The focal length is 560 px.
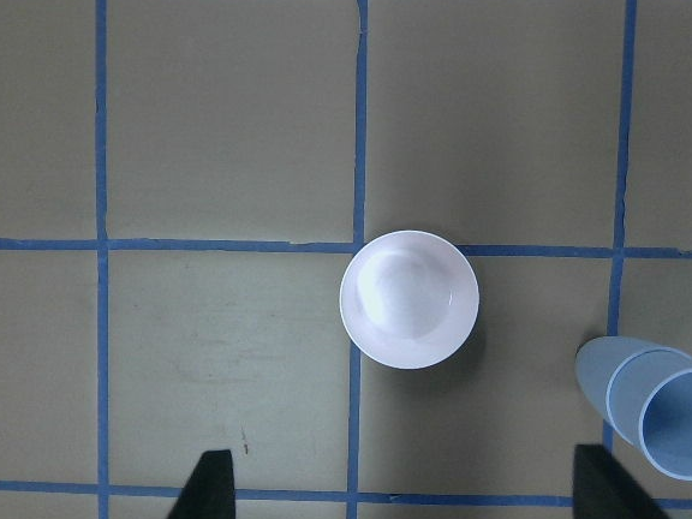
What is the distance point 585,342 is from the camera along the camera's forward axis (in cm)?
51.3

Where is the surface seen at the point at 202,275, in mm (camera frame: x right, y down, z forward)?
(-134, 15, 524)

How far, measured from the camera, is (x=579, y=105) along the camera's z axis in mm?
502

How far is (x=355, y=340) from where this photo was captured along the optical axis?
47.6 centimetres

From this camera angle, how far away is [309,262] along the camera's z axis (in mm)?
520

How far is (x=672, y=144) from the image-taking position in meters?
0.50

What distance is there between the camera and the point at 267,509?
53.6 cm

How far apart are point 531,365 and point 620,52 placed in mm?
297

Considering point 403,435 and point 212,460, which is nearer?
point 212,460

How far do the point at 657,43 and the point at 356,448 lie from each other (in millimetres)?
463

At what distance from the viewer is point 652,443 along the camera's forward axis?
0.42m

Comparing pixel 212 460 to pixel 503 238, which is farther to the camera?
pixel 503 238

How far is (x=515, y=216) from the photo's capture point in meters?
0.51

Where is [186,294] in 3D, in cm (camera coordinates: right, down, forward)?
(-14.9, 3.3, 52.6)

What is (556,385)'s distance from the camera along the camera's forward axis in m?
0.52

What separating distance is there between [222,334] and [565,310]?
32.1cm

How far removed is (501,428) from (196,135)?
39.5 cm

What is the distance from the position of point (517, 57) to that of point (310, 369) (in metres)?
0.34

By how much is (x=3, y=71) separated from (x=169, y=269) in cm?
23.8

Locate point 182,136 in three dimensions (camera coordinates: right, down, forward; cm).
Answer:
(-15.1, -11.4, 51.7)
